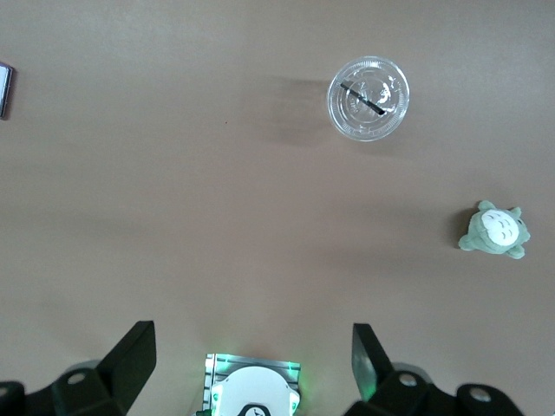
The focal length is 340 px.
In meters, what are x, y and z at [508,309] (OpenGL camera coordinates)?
(0.449, -0.197, -0.651)

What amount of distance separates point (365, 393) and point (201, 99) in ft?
1.649

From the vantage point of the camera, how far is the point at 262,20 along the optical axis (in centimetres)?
49.9

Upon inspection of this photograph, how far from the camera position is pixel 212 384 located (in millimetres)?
717

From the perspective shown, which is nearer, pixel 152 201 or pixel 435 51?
pixel 435 51

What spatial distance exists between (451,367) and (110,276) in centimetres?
71.4

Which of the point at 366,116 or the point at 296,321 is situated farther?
the point at 296,321

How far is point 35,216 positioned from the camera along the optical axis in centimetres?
59.9

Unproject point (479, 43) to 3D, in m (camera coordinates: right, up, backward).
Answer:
(0.306, 0.253, -0.508)

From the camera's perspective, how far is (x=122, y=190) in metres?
0.583

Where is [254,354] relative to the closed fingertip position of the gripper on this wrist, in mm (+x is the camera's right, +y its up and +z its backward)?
(-41, -242, -528)

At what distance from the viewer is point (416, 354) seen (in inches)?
27.02

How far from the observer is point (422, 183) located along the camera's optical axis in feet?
1.890

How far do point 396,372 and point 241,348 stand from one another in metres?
0.636

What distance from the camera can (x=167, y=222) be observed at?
60.1 cm

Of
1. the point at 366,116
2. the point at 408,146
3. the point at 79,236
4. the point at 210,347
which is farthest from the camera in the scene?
the point at 210,347

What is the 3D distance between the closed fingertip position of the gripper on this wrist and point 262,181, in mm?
427

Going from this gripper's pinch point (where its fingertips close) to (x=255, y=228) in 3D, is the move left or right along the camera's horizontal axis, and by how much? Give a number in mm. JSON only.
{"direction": "left", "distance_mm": 33}

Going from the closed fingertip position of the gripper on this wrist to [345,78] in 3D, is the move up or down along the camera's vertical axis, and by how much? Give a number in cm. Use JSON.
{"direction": "up", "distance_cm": 21.5}

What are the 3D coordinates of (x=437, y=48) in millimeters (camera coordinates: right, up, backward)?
(242, 248, -510)

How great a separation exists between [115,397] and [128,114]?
1.697 feet

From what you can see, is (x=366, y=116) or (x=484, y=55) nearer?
(x=366, y=116)

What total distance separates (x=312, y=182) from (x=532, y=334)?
550 millimetres

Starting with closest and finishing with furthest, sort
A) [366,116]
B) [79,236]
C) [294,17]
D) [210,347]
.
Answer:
[366,116] → [294,17] → [79,236] → [210,347]

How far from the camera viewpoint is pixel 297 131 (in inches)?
21.65

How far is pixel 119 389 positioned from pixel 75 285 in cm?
63.3

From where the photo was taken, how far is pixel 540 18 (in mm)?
497
